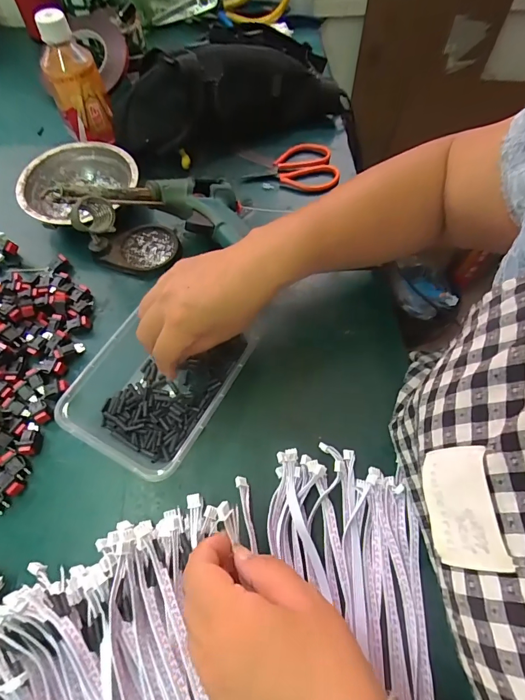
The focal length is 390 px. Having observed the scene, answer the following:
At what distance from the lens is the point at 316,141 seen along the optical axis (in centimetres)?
48.5

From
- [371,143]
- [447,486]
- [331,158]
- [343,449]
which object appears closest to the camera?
[447,486]

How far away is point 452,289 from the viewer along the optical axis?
1048 millimetres

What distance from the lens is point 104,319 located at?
0.388 meters

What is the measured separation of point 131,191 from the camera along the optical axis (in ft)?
1.240

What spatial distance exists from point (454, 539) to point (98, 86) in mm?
554

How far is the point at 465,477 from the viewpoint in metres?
0.199

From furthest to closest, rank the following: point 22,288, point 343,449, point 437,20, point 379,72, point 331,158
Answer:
point 379,72 → point 437,20 → point 331,158 → point 22,288 → point 343,449

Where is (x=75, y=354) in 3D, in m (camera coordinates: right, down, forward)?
(-0.177, 0.004, 0.367)

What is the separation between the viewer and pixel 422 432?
0.239 metres

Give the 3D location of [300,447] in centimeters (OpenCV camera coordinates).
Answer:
(3.2, 8.3, 32.7)

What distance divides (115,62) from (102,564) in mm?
626

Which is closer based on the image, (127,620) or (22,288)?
(127,620)

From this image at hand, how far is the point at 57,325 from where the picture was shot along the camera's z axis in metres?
0.375

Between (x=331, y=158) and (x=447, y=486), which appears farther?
(x=331, y=158)

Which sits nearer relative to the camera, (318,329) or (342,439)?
(342,439)

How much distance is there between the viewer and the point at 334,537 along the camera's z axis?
289mm

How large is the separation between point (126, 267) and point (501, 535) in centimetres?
38.7

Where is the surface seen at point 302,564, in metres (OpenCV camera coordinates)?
(0.029, 0.157, 0.283)

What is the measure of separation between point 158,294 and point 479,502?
9.53 inches

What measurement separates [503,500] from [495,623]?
54mm

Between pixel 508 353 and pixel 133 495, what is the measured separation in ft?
0.922

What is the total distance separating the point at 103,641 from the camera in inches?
9.55
